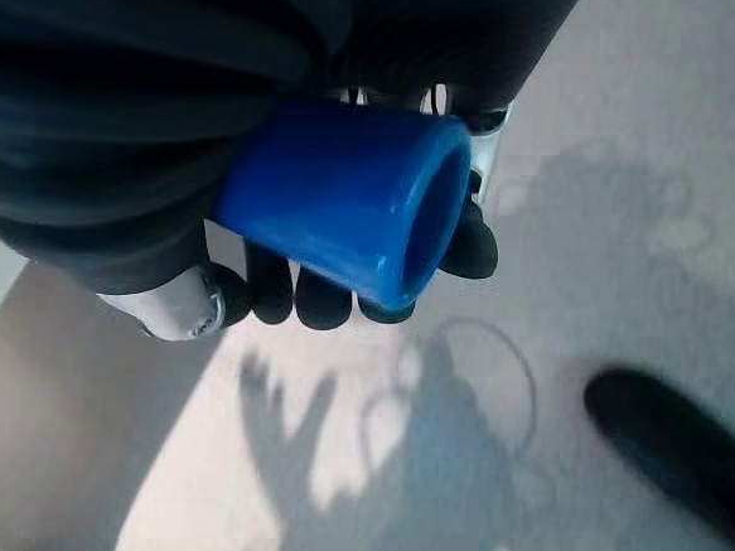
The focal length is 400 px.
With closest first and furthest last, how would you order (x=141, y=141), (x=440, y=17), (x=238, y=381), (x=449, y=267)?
(x=141, y=141) → (x=440, y=17) → (x=449, y=267) → (x=238, y=381)

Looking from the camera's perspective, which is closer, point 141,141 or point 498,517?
point 141,141

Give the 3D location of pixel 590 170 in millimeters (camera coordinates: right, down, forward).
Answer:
(205, -96, 391)

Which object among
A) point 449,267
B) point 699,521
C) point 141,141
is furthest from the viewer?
point 699,521

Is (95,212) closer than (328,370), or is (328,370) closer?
(95,212)

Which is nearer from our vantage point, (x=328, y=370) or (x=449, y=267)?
(x=449, y=267)

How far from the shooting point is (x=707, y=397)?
324mm

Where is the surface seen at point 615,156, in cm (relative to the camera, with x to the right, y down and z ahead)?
(22.6, -10.8, 39.0)

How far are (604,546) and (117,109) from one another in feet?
1.327

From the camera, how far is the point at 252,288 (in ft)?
0.384

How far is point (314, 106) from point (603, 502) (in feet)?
1.231

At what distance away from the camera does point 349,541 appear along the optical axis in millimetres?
336

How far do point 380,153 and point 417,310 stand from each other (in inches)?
12.92

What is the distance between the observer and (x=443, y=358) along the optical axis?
1.201ft

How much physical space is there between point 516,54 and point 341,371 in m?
0.335

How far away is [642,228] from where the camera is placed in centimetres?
36.7

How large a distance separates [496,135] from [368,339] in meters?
0.289

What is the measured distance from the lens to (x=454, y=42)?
2.91 inches

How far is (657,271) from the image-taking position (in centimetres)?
35.4

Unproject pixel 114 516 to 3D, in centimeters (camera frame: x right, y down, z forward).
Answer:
(-25.8, 24.5, 37.7)

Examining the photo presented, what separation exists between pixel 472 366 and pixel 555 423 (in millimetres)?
78

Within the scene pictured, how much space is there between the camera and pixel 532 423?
0.341 m

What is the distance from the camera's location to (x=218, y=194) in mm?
71
